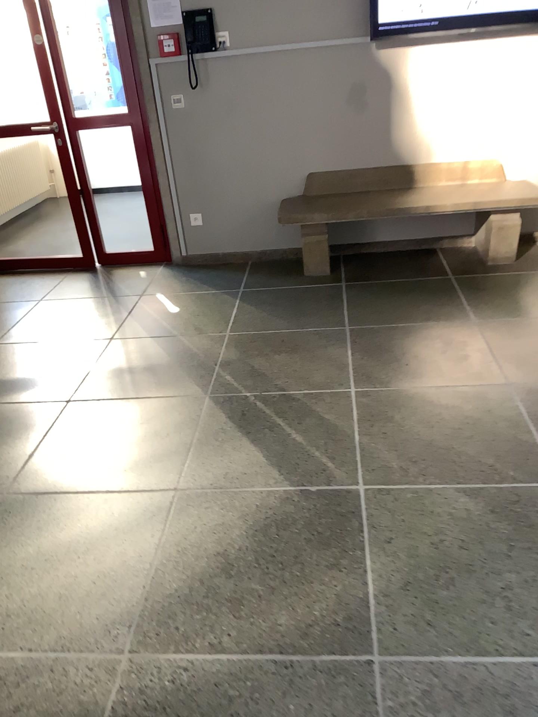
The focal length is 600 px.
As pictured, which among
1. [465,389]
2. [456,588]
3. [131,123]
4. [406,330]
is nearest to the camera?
[456,588]

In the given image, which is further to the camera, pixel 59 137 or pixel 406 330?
pixel 59 137

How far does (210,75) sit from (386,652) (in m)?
3.67

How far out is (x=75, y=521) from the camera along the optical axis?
216cm

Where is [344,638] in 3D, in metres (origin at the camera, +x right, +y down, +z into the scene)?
(0.20, 0.77, 1.64)

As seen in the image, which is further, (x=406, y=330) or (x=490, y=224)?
(x=490, y=224)

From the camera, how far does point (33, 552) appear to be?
2043 mm

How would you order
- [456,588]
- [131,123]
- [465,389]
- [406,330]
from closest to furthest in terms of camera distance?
[456,588] < [465,389] < [406,330] < [131,123]

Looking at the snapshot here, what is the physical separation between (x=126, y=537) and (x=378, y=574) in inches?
33.9

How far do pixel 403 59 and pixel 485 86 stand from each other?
564mm

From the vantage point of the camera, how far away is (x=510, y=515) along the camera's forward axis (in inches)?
78.4

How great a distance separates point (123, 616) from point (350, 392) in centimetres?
141

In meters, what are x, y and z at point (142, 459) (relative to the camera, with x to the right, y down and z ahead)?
(-0.52, 0.42, 2.45)

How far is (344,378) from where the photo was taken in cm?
288

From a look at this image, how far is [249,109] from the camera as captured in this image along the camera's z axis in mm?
4098

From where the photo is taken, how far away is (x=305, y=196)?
4258 mm

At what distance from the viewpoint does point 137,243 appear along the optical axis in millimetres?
4961

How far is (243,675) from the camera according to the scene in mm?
1575

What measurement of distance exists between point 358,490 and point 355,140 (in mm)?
2789

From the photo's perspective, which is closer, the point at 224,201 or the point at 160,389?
the point at 160,389

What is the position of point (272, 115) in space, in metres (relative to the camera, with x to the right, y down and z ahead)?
(0.01, -1.66, 4.10)

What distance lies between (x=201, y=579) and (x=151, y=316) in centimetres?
219

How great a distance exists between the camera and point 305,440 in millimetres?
2475
